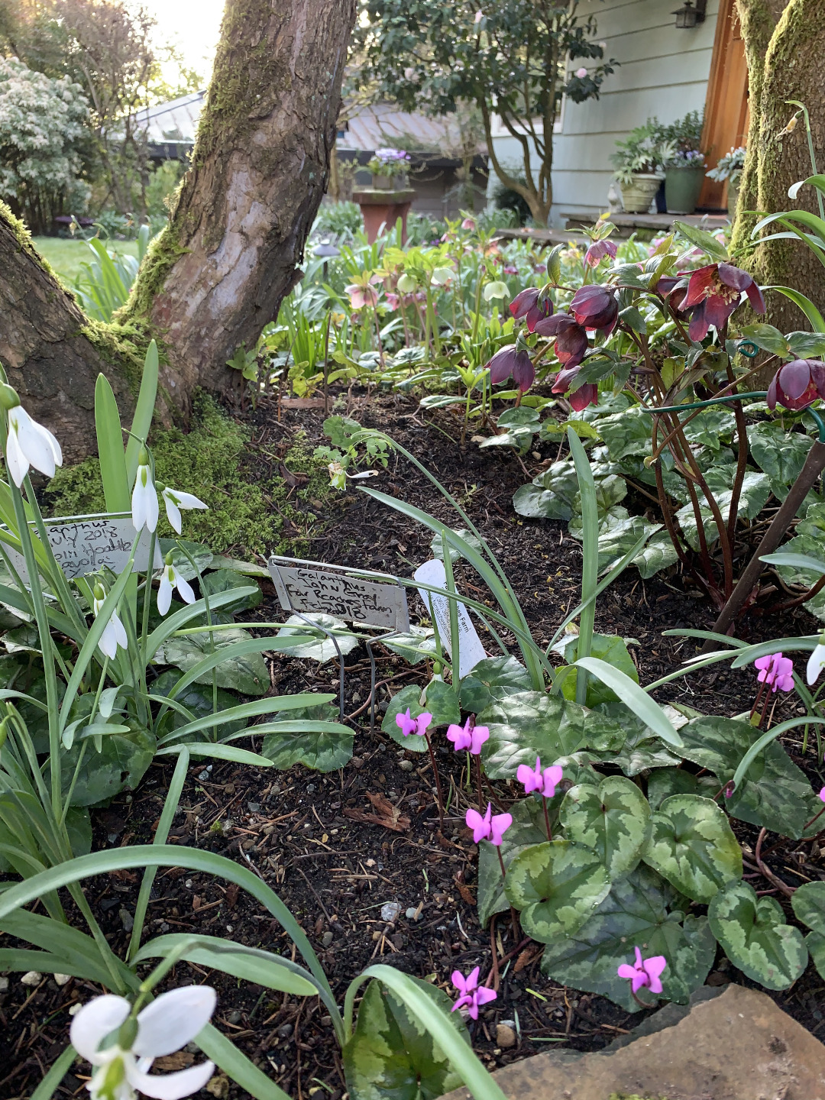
Question: Depth reading at the variegated cyclamen foliage at (757, 936)? Roughly is fine.
Answer: 46 centimetres.

Question: How much jaw opening does the white plastic plant label at (444, 617) require? Roughly is fine.
Answer: 2 centimetres.

Question: From end to end, how long is the variegated cyclamen foliage at (757, 936)? Roughly is fine.
Answer: 5 centimetres.

Question: How long is the handwritten plant tag at (339, 593)? Roughly is fine.
Answer: 8 centimetres.

Question: Estimate depth: the white plastic plant label at (444, 617). Roughly is fine.
Answer: 60 centimetres.

